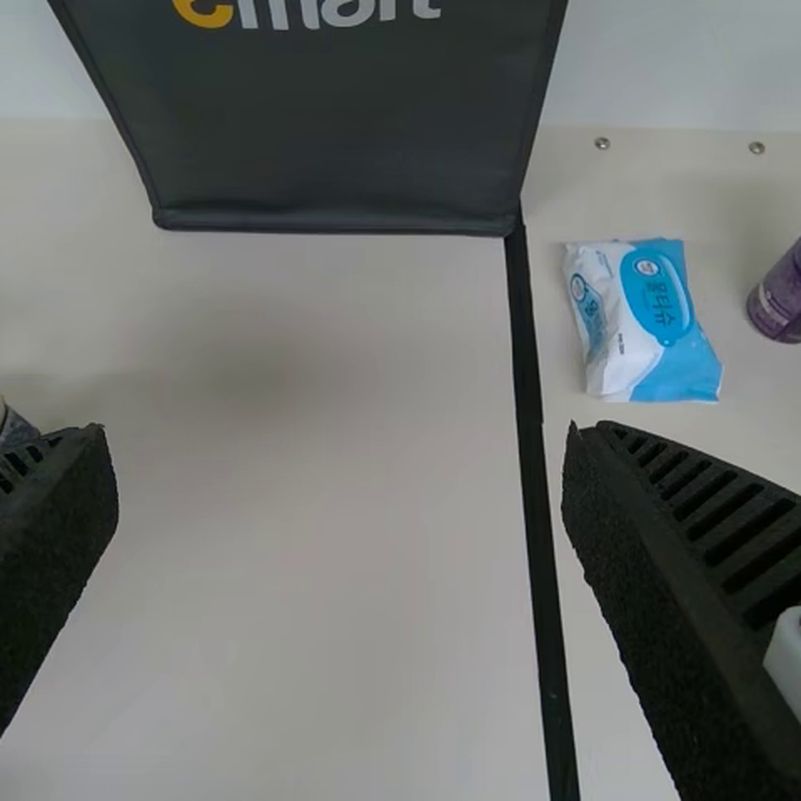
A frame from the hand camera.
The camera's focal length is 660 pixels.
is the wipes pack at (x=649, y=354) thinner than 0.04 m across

no

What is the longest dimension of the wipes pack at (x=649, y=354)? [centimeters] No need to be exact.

12 cm

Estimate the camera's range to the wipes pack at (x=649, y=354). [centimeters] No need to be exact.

44 cm

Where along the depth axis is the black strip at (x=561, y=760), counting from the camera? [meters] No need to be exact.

0.38 m

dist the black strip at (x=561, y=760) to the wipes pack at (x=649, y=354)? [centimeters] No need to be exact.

26 cm

